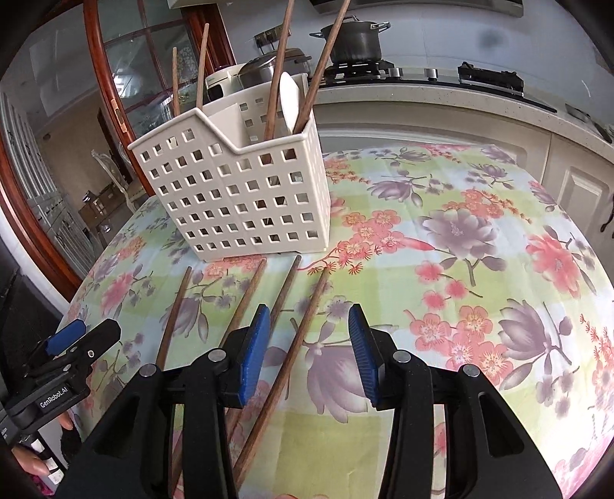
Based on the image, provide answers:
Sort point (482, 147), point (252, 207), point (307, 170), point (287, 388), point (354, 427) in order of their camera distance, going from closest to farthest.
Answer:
point (354, 427), point (287, 388), point (307, 170), point (252, 207), point (482, 147)

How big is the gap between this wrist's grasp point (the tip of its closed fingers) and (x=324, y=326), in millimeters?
37

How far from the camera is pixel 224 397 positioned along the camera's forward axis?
63mm

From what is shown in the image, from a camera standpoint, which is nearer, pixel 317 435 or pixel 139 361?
pixel 317 435

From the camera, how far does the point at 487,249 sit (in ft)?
0.56

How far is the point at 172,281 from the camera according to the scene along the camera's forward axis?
0.771ft

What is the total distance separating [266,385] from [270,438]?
37 millimetres

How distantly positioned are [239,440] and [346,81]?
2.764 feet

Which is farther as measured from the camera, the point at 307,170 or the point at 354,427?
the point at 307,170

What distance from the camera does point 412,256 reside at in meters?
0.19

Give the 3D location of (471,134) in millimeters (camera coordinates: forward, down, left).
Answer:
(401, -276, -377)

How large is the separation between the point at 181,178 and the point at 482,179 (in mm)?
355

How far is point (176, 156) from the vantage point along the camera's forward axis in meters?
0.15

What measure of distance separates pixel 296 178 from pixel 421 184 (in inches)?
7.19

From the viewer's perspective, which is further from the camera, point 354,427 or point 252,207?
point 252,207

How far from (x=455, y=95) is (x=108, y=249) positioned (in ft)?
2.62

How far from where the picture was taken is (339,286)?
0.604 feet

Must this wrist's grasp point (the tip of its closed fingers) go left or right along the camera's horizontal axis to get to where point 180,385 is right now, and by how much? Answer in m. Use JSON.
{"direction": "left", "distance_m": 0.047}

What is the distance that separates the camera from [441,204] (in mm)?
228

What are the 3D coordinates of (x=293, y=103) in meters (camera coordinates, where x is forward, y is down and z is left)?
(0.163, -0.120, 0.012)

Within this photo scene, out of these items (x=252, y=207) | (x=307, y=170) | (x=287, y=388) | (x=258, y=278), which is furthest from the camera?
(x=258, y=278)

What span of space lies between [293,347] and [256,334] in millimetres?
64

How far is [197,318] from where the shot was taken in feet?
0.62

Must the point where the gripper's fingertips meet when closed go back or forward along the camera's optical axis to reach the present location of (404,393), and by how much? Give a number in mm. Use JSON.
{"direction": "back", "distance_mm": 69}

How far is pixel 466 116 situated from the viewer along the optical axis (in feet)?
1.22

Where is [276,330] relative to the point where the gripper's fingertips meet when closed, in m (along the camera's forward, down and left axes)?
(0.038, 0.020, 0.025)

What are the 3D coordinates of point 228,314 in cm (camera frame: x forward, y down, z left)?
(18.7, 5.1, 6.7)
